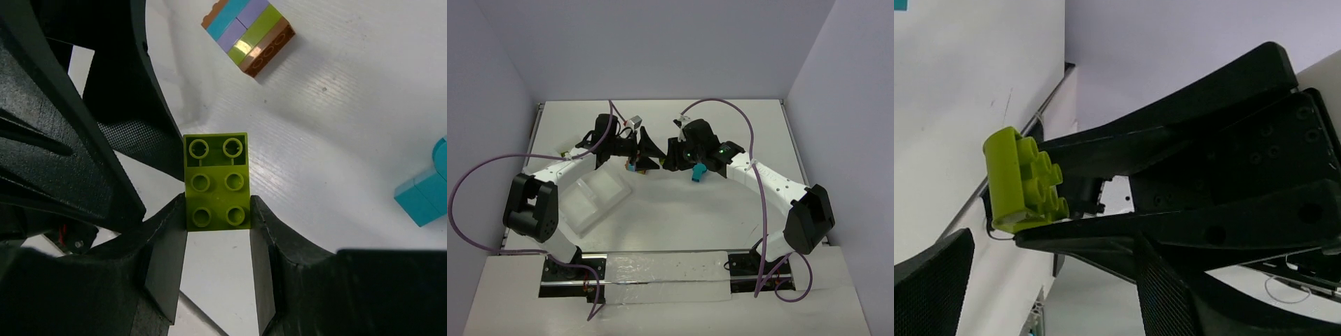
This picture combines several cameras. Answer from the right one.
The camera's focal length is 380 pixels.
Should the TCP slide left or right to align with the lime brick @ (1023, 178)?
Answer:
Left, I think.
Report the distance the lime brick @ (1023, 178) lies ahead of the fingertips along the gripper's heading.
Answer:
1.6 cm.
